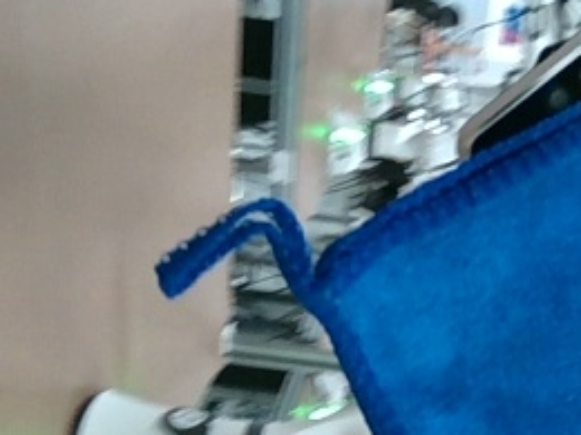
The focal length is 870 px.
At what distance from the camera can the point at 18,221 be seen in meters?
0.873

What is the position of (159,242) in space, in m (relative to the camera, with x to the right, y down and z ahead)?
(-0.180, 0.038, 1.300)

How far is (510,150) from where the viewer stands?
19.3cm

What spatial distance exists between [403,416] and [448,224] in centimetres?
4.3

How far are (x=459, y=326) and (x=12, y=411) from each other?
783 millimetres

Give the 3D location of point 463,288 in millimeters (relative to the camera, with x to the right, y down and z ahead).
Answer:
(37, 15, 183)

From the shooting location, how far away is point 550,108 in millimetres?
230

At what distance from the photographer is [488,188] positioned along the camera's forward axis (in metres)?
0.189

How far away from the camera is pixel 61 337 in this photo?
985 mm

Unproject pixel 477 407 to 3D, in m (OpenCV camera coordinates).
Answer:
(0.039, 0.040, 0.177)

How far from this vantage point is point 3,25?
0.813 meters

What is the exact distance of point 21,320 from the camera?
0.893 meters

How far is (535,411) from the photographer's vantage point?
174 mm

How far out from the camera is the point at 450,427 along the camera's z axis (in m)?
0.177

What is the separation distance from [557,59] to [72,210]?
0.810 meters

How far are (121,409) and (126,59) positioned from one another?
1.376 feet

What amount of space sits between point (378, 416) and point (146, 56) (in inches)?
40.72

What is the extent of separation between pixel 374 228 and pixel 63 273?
2.714 feet
